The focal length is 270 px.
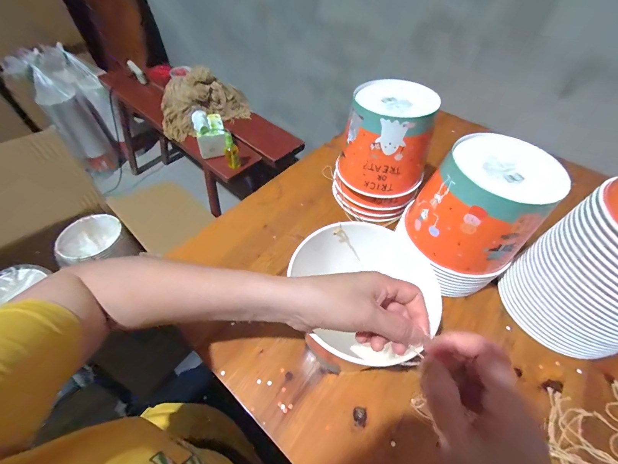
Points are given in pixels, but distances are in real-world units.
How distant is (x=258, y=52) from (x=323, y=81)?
0.29 m

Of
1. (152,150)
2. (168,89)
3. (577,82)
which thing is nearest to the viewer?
(577,82)

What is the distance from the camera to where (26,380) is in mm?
183

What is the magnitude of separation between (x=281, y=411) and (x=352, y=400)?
9.0cm

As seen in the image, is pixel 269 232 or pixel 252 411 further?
pixel 269 232

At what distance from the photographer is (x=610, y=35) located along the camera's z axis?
0.50 m

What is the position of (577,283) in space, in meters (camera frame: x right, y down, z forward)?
(0.353, 0.068, 0.352)

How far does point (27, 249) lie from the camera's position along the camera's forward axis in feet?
2.69

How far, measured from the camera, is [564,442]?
314mm

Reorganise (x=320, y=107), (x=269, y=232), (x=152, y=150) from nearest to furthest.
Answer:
(x=269, y=232)
(x=320, y=107)
(x=152, y=150)

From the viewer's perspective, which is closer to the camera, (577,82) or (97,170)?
(577,82)

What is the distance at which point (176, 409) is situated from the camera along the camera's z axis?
0.43 metres

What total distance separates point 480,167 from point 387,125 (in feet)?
0.44

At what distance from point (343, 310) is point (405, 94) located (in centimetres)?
37.6

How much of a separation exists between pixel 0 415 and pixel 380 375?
14.03 inches

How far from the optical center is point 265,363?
1.197 ft

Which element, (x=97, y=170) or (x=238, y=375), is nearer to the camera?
(x=238, y=375)

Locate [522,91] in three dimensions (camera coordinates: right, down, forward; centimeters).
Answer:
(50.2, -33.1, 63.1)

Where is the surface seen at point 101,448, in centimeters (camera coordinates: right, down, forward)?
(-15.6, 16.3, 20.2)

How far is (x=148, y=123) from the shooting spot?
4.883 ft

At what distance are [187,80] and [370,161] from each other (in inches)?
34.00

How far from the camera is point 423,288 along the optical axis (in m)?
0.39

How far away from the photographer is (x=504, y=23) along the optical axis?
0.60m
